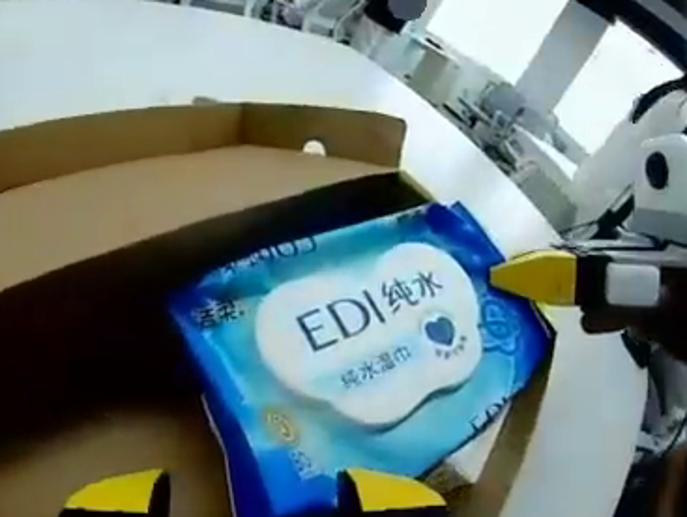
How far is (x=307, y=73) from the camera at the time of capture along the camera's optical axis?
65.2 centimetres

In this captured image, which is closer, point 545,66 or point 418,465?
point 418,465

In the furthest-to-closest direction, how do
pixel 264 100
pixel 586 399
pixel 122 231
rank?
pixel 264 100
pixel 586 399
pixel 122 231

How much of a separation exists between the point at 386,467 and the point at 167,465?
0.096 meters

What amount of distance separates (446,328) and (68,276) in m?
0.154

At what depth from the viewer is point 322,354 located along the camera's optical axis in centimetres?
15.0

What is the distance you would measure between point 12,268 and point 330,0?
3364mm

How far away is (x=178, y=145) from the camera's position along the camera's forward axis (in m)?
0.285

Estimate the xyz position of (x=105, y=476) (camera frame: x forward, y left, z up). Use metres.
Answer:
(0.126, 0.098, -0.093)

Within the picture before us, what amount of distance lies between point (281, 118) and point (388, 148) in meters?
0.101

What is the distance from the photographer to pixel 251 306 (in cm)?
15.1

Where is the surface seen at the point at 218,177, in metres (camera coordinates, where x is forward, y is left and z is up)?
(0.203, 0.066, 0.045)

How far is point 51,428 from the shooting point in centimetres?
12.5

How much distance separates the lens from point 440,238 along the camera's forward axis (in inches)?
8.18

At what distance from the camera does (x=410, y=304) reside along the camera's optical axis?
6.93 inches

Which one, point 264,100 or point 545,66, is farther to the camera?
point 545,66

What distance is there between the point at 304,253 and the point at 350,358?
0.050 meters

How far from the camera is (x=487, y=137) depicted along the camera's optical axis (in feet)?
13.461

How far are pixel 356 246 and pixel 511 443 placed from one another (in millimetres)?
118

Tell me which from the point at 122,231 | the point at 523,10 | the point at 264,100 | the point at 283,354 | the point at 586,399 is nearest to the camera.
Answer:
the point at 122,231

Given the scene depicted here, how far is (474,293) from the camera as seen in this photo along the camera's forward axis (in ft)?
0.632

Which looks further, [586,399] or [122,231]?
[586,399]

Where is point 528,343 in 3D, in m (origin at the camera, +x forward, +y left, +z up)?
(0.188, -0.099, -0.041)
